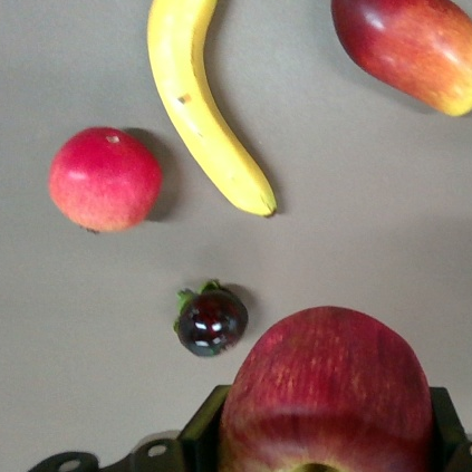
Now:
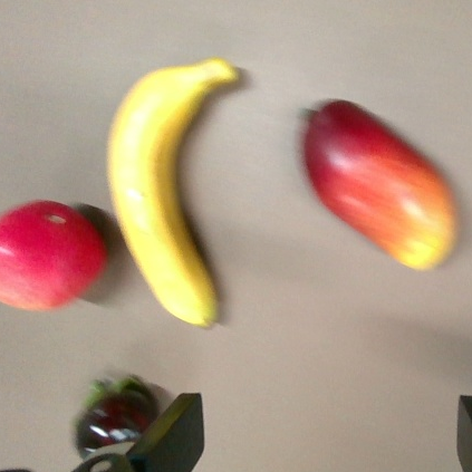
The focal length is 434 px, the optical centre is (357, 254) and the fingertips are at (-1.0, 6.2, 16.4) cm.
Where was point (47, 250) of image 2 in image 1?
[114, 169]
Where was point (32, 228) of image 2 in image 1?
[98, 149]
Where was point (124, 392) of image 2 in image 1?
[208, 291]
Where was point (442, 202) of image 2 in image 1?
out of view
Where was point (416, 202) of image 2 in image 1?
[455, 47]
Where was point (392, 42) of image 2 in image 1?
out of view
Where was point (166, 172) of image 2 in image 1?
[202, 73]
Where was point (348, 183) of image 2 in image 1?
[387, 41]
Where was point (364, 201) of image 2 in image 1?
[405, 55]
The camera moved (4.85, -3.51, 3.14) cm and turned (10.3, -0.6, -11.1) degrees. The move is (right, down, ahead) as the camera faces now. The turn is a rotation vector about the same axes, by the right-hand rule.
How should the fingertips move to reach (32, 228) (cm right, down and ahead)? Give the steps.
Match in image 1: (98, 149)
Lens distortion: small
With the camera's turn undone = (98, 149) rotated by (-10.3, 0.6, 11.1) degrees = (130, 184)
Parallax in x = 130 - 32 = 98 px
Pixels from centre = 130 - 357 = -227 px
Depth = (focal length * move right - pixels from centre * move ahead) / parallax = (434 * 4.85 - (-227) * 3.14) / 98 = (2104.9 - (-712.78)) / 98 = 2817.68 / 98 = 28.8 cm
Right of the camera ~ -21.8 cm
Down from the camera ~ -1.8 cm
Offset = (right, down, depth) - fingertips = (-21.8, -1.8, 28.8) - (-1.0, 6.2, 16.4) = (-20.8, -8.0, 12.4) cm
Would the fingertips close on that exact spot? no
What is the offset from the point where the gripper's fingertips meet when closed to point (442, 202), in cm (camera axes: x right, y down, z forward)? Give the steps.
Match in image 1: out of view, so can't triangulate
Depth ~ 26.2 cm
Right of the camera = (x - centre x) * depth / focal length = (442 - 357) * 26.2 / 434 = 5.1 cm
Down from the camera = (y - centre y) * depth / focal length = (202 - 254) * 26.2 / 434 = -3.1 cm
Offset = (right, down, depth) - fingertips = (5.1, -3.1, 26.2) - (-1.0, 6.2, 16.4) = (6.1, -9.3, 9.8) cm
Would the fingertips close on that exact spot? no
